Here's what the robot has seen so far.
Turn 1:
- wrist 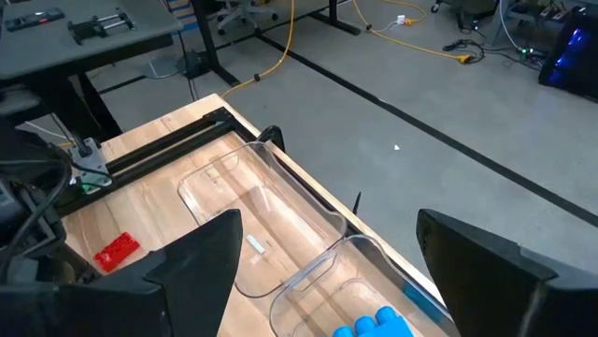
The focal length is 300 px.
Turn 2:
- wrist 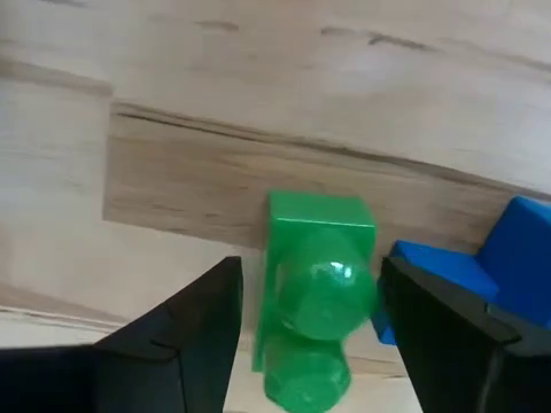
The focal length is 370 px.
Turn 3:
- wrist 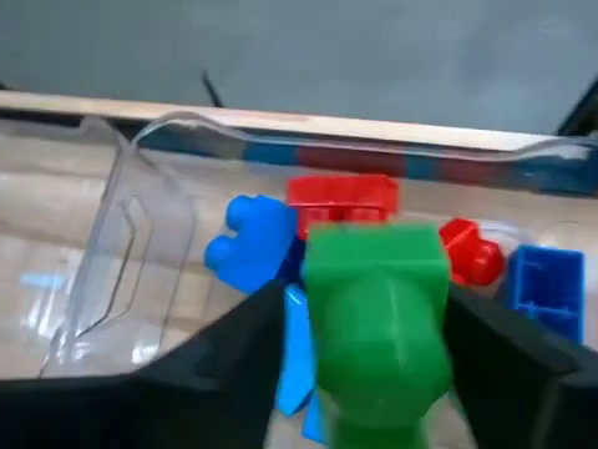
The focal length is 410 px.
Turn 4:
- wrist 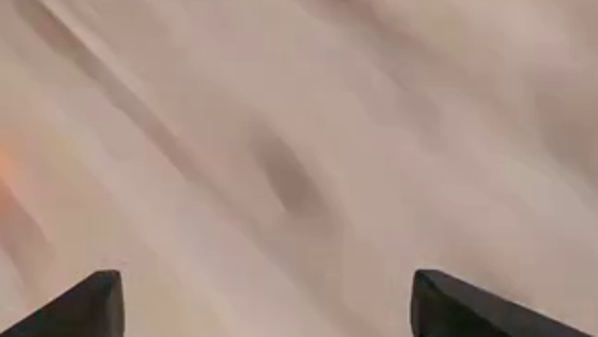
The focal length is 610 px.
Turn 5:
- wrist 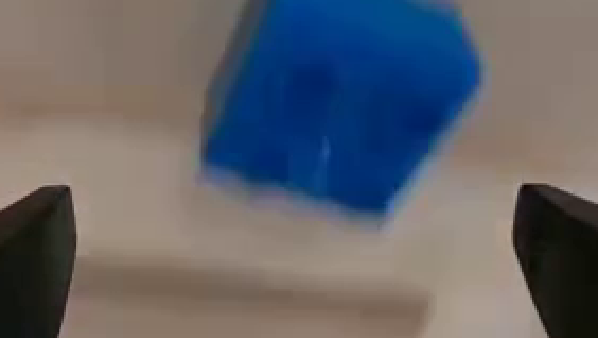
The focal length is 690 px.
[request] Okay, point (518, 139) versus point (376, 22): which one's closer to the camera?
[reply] Point (376, 22)
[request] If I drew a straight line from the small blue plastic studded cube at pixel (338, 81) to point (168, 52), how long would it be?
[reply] Approximately 0.03 metres
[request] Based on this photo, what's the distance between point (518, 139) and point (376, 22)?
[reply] Approximately 0.05 metres
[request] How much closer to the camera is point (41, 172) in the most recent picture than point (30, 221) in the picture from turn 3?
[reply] 0.24 metres
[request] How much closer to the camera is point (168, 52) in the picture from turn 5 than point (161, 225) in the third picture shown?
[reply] 0.22 metres
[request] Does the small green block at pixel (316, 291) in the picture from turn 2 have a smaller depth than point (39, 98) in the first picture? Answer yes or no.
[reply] Yes
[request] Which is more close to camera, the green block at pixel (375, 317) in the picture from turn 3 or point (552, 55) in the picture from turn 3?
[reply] The green block at pixel (375, 317) in the picture from turn 3
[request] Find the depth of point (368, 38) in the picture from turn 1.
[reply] Approximately 3.08 metres
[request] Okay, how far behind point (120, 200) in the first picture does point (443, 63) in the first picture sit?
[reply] Approximately 2.07 metres
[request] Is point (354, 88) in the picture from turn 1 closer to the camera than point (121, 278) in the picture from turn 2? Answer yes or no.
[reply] No
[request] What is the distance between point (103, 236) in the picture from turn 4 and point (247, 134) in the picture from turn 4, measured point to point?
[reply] Approximately 0.10 metres
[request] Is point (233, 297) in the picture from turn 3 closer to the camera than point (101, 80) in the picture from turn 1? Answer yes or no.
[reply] Yes
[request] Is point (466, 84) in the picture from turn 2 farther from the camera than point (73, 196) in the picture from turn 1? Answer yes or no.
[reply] No
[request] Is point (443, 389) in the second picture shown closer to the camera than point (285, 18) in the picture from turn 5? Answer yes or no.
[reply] Yes
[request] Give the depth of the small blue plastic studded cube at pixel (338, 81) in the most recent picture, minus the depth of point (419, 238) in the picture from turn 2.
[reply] -0.03 metres
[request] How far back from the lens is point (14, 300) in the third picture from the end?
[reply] Approximately 0.35 metres
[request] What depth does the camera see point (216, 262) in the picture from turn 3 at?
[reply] Approximately 0.28 metres
